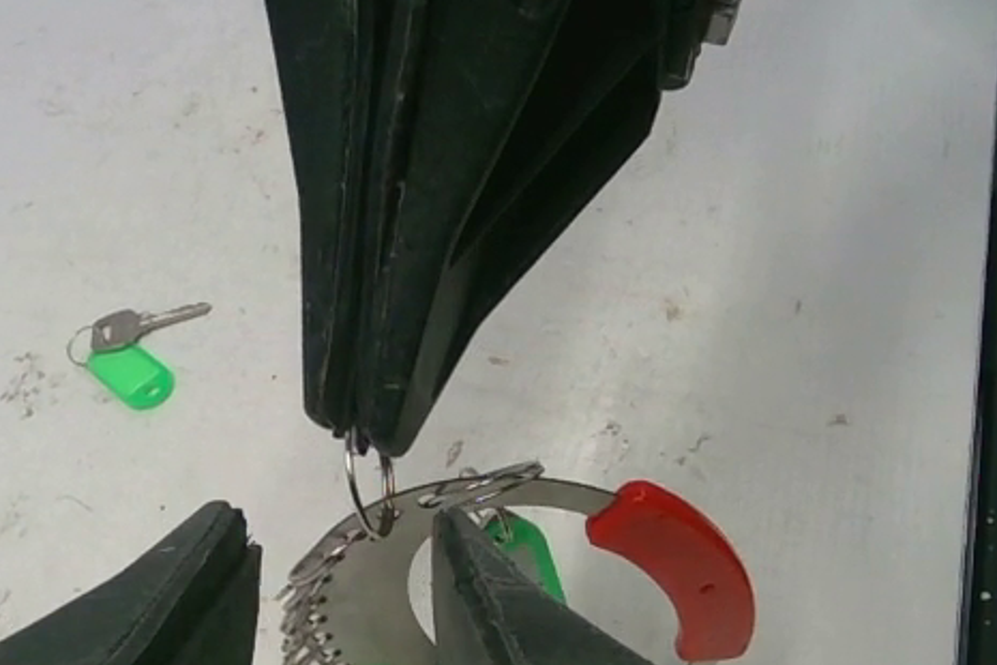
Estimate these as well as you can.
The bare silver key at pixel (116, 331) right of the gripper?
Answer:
no
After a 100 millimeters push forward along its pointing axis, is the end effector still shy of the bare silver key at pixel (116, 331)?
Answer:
yes
